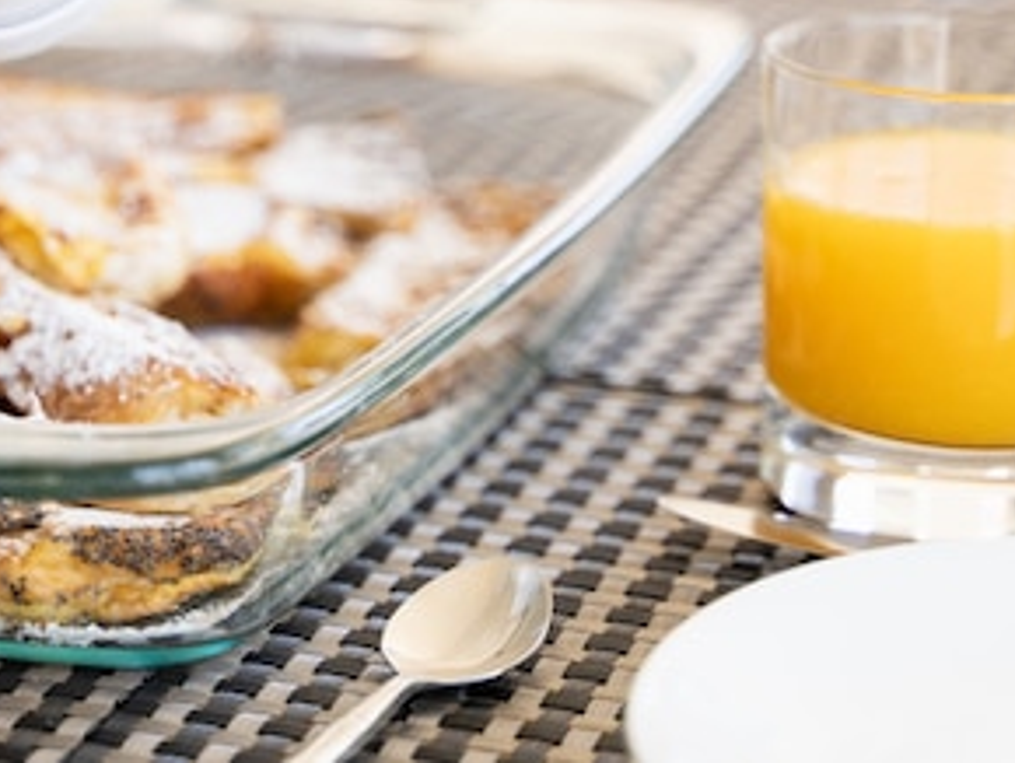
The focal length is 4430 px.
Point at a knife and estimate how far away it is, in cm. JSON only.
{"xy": [768, 526], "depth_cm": 87.4}
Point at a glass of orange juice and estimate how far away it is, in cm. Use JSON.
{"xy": [957, 267], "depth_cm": 87.4}
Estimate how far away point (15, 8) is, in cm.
89.6
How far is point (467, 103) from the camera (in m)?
1.112
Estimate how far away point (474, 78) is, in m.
1.116
